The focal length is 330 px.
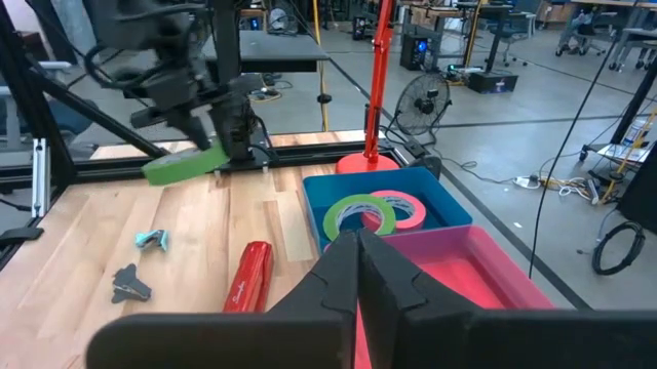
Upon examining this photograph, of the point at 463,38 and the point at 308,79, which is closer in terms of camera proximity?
the point at 308,79

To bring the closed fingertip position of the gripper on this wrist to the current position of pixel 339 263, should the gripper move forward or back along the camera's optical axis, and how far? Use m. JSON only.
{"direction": "back", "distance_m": 0.031}

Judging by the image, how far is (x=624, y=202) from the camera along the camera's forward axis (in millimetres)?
2059

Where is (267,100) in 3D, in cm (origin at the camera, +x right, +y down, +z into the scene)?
(-65.0, -95.9, 369.6)

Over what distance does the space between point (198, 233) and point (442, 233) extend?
0.411 meters

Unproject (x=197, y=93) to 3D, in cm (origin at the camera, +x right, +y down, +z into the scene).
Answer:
(-16.5, -12.0, 42.7)

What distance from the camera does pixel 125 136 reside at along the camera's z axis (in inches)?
26.54

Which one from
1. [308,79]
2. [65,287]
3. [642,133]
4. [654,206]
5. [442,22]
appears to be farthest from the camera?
[442,22]

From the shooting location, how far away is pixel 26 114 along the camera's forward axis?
0.602 meters

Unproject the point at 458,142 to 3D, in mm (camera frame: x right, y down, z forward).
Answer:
(1188, -397, 2978)

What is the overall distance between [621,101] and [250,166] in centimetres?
507.6

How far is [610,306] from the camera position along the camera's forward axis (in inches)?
59.29

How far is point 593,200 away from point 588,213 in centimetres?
15.0

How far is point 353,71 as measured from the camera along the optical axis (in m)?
4.978

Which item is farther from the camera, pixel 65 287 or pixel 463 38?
pixel 463 38

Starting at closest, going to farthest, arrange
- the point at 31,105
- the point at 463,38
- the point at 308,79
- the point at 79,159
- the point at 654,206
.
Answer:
the point at 31,105, the point at 79,159, the point at 654,206, the point at 308,79, the point at 463,38

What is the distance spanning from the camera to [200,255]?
1.764ft

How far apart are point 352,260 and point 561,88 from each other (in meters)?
5.633

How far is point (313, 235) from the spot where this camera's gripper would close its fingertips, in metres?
0.485

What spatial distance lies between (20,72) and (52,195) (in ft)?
0.774

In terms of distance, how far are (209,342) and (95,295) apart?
551 mm

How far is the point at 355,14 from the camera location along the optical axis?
6.334 m

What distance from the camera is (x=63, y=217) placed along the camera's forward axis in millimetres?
606

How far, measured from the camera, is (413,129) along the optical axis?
115.64 inches

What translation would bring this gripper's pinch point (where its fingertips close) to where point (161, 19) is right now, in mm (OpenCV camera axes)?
(-190, -202, 252)

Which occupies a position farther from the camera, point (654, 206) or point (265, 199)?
point (654, 206)

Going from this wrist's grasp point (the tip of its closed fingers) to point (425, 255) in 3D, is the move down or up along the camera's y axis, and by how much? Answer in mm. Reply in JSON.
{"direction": "down", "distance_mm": 91}
